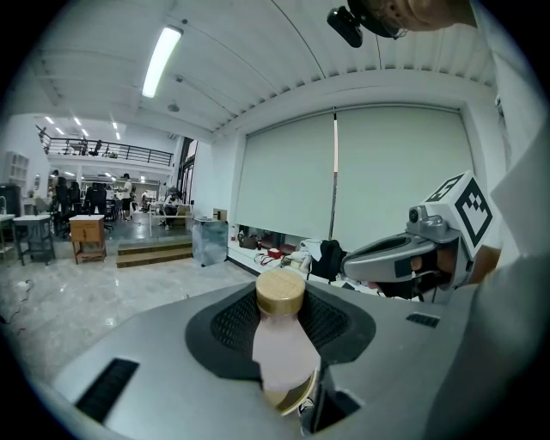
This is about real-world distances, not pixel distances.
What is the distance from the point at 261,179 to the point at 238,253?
53.33 inches

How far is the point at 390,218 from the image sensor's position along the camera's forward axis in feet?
3.644

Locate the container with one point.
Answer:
(280, 347)

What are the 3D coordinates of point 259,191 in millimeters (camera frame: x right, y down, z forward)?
(-271, -451, 2163)

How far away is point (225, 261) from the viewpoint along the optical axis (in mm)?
2339

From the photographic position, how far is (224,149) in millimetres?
2534

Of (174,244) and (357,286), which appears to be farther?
(174,244)

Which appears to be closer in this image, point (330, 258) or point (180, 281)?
point (330, 258)

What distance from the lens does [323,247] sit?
4.368 ft

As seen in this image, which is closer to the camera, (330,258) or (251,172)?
(330,258)

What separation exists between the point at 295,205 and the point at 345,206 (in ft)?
2.176

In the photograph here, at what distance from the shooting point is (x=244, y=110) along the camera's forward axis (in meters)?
1.980

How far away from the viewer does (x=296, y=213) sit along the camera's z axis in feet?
5.864

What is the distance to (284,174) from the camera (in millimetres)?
1891

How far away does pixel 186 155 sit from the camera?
474.3 cm

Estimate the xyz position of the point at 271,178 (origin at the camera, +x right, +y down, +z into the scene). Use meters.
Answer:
(-0.063, -0.633, 2.026)

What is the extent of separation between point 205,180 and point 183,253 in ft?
6.012

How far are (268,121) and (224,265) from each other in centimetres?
267.9
